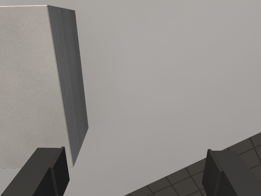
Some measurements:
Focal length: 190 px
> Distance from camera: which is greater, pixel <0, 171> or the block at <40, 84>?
pixel <0, 171>
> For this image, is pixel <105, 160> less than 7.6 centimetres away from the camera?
no
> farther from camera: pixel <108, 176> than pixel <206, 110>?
yes
